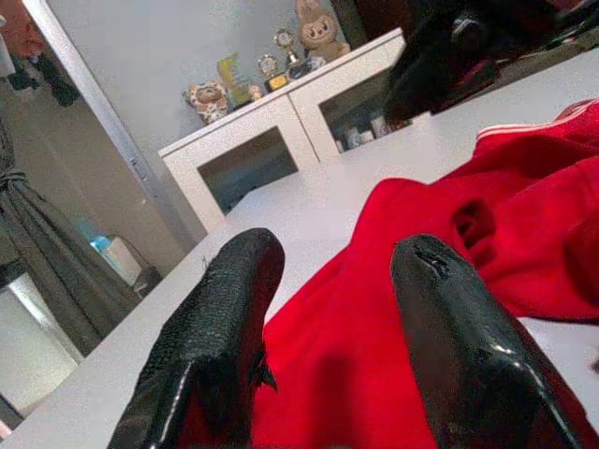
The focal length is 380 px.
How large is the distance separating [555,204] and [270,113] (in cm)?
89.2

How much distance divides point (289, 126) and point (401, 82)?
2.820 feet

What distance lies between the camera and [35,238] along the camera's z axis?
112.8 centimetres

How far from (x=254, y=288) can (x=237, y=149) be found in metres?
0.997

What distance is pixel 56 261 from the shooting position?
3.823ft

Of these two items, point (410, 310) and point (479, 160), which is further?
point (479, 160)

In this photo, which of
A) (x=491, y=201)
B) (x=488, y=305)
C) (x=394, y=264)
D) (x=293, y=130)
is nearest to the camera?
(x=488, y=305)

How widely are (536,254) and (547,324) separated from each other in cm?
3.8

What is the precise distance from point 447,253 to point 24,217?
134.6 centimetres

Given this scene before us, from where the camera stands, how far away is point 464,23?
0.517 ft

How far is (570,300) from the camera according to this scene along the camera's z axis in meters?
0.167

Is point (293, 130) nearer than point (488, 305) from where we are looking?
No

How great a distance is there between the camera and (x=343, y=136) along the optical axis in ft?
3.848

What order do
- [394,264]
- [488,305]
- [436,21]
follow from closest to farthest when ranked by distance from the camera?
[488,305] < [394,264] < [436,21]

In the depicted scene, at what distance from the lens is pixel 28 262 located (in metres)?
1.145

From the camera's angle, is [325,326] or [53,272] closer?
[325,326]

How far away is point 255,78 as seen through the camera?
126.3 cm

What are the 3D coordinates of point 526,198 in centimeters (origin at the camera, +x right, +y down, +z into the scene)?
(13.3, -1.7, 22.2)

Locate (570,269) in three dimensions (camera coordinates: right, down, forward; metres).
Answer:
(0.132, 0.021, 0.183)

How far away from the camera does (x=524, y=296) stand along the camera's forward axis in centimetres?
17.6

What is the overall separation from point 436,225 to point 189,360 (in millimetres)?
182

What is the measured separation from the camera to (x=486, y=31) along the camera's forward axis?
0.157 metres

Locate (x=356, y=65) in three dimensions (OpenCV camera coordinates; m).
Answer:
(0.147, -0.439, 1.023)
